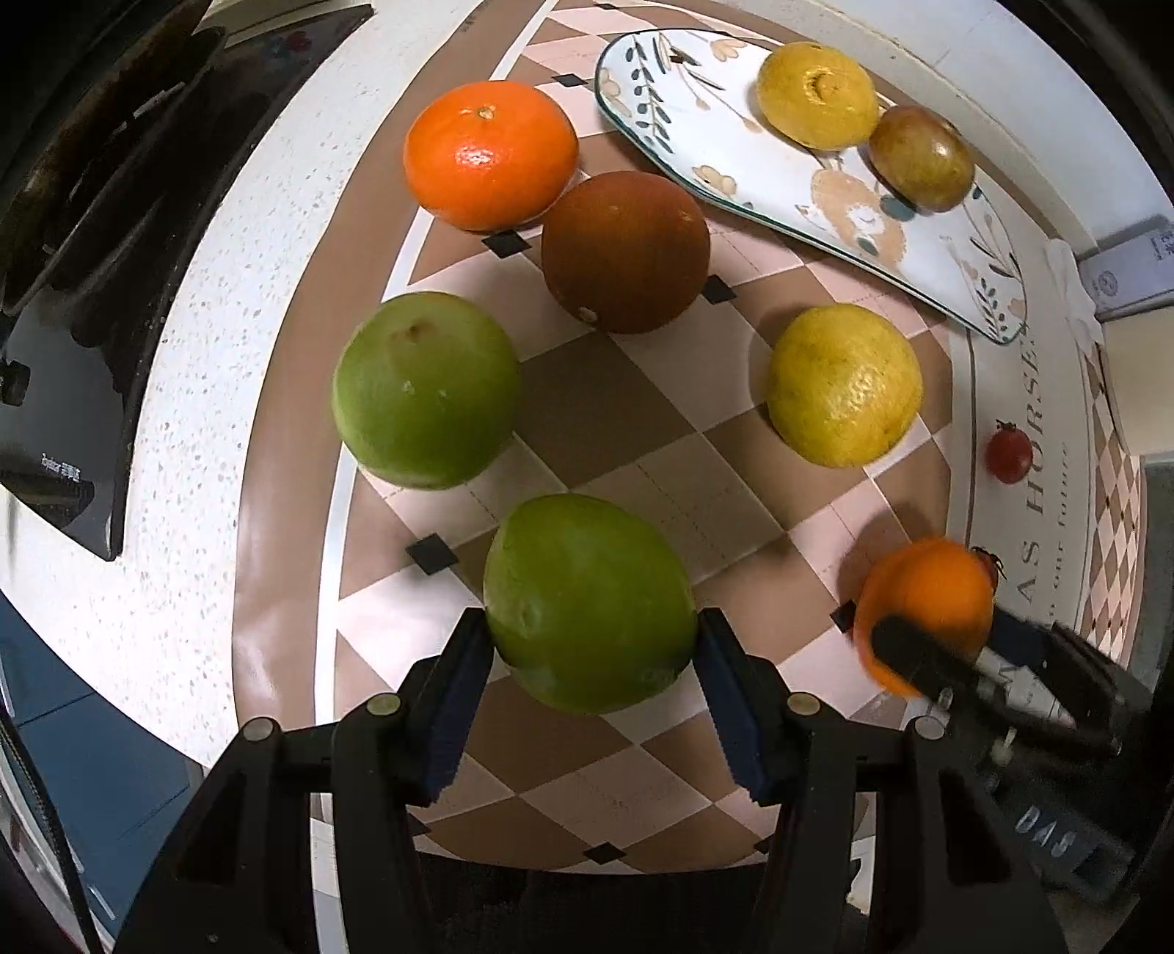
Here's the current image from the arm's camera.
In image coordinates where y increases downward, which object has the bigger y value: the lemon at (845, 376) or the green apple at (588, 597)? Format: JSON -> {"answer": "the green apple"}
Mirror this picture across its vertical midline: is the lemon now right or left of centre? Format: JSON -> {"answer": "left"}
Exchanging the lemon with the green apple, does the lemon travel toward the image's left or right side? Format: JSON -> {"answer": "left"}
